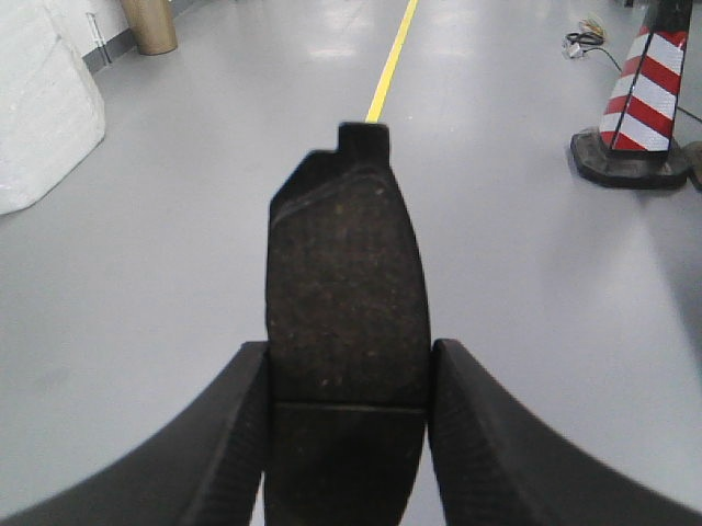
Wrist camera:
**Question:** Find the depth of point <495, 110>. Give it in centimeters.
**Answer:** 245.6 centimeters.

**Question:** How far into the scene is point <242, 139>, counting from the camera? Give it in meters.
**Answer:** 2.387 meters.

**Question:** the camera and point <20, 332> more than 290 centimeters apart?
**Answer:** No.

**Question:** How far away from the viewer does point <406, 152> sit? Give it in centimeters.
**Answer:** 221.3 centimeters.

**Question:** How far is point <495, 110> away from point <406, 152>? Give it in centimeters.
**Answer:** 54.5 centimeters.

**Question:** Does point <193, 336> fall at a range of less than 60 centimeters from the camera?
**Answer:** No.

